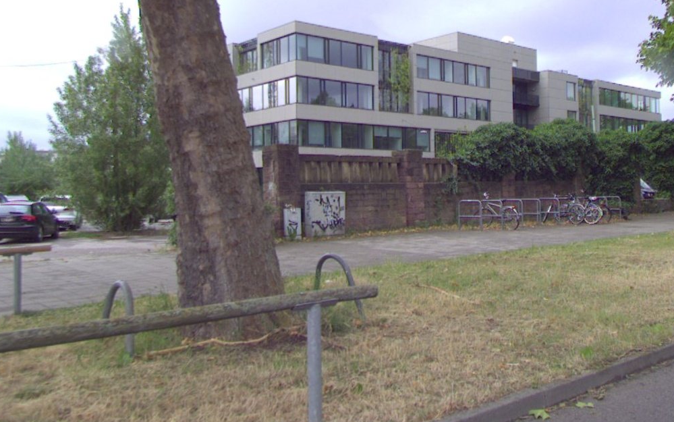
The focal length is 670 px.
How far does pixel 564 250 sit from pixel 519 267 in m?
3.10

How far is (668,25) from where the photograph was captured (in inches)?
816

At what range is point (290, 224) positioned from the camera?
1731cm

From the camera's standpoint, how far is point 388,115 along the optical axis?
6628cm

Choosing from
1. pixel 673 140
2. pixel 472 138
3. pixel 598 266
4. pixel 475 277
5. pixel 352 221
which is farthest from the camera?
pixel 673 140

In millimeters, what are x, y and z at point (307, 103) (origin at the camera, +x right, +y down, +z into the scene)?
(-2563, -9310, 60104)

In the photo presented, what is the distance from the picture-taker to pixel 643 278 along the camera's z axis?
30.4ft

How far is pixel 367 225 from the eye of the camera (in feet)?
63.4

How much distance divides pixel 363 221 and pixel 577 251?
280 inches

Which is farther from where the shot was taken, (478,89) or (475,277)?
(478,89)

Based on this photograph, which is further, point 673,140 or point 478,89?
point 478,89

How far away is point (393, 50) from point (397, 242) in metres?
53.3

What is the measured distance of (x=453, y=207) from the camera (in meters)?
21.6

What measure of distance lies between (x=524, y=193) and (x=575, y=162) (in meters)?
2.85

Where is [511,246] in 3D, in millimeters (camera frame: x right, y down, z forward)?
(3951, 754, 14969)

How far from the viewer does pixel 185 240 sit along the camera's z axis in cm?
622

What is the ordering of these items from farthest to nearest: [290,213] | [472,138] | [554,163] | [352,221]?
1. [554,163]
2. [472,138]
3. [352,221]
4. [290,213]

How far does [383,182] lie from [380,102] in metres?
47.2

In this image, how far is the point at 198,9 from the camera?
19.0ft

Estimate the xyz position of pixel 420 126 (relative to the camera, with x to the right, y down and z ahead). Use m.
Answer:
(8.85, -8.49, 69.39)

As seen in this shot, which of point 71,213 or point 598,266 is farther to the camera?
point 71,213

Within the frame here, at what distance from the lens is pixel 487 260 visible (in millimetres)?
12121

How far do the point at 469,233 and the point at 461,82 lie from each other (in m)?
57.6
